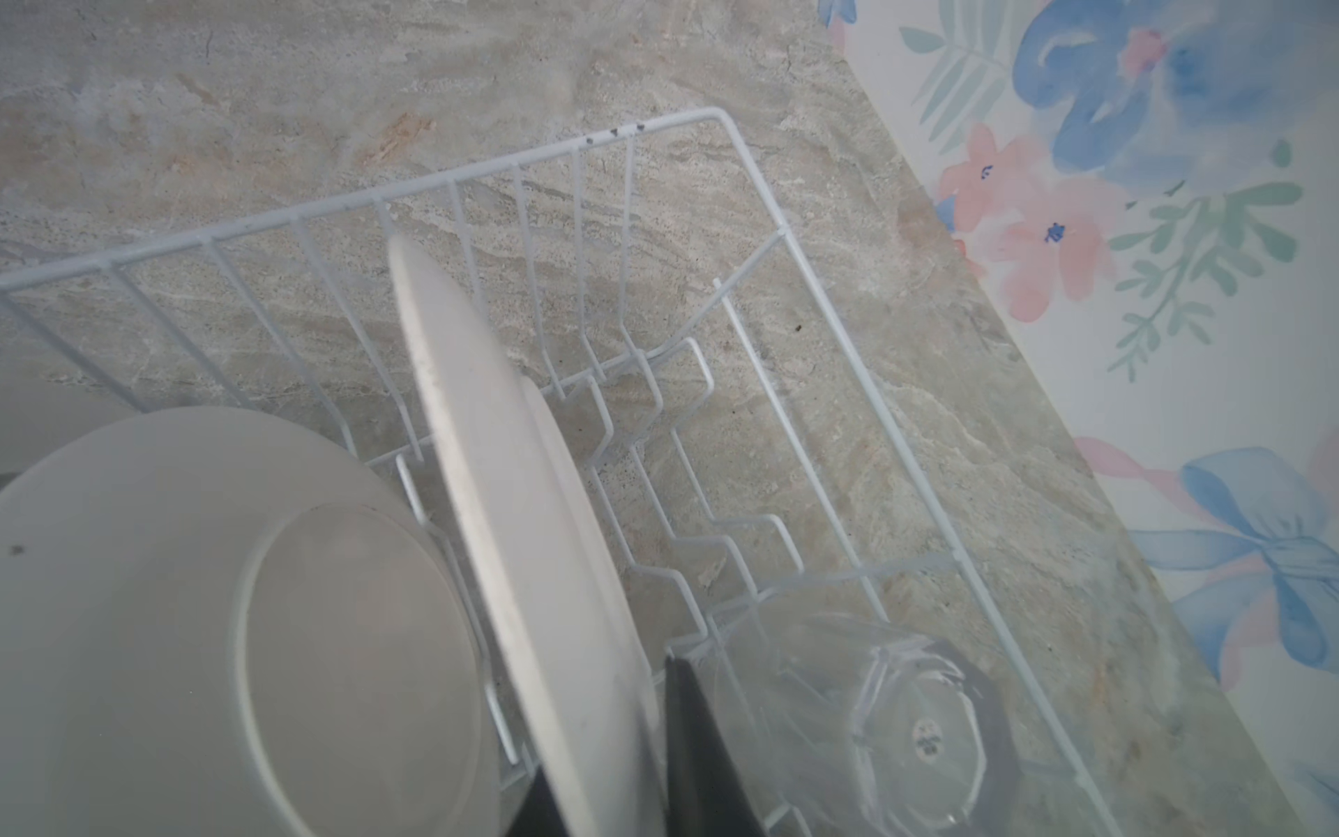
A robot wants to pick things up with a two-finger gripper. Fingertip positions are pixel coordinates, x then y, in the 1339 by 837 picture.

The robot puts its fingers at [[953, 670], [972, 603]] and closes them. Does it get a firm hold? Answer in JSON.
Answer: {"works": true}

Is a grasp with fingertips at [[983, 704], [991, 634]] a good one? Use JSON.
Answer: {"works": true}

